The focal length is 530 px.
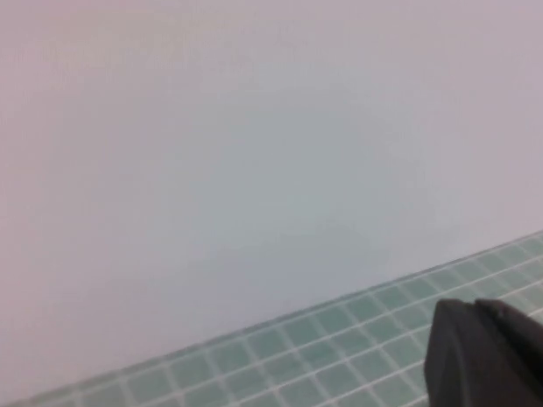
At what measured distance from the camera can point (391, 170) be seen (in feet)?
2.113

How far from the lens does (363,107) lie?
584 mm

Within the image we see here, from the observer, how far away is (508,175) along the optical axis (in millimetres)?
739

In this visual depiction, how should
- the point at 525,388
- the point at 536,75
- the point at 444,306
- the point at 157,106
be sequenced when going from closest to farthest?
the point at 525,388 → the point at 444,306 → the point at 157,106 → the point at 536,75

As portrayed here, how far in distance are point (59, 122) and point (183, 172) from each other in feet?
0.403

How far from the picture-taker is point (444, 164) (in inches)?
26.66

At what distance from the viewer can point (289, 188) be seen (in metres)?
0.593

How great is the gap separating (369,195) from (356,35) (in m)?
0.197

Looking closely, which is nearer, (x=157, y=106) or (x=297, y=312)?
(x=157, y=106)

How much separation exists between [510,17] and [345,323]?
424 millimetres

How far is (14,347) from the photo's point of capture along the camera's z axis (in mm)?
547

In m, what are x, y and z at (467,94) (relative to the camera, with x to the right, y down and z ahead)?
(0.233, -0.130, 0.638)

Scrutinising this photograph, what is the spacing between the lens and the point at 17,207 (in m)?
0.482

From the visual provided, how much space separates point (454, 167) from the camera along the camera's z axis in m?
0.689

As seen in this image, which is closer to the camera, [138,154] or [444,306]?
[444,306]

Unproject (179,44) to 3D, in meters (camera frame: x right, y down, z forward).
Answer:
(-0.080, -0.139, 0.469)

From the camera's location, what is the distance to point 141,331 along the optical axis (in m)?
0.605

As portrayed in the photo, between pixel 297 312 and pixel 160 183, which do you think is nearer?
pixel 160 183

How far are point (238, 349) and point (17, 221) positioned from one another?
32.1 cm

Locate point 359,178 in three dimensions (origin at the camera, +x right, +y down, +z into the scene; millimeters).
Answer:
(104, -29, 630)

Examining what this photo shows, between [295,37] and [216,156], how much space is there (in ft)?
0.453

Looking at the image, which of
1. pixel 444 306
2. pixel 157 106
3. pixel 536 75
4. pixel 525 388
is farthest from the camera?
pixel 536 75

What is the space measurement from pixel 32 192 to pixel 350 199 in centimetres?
34.7
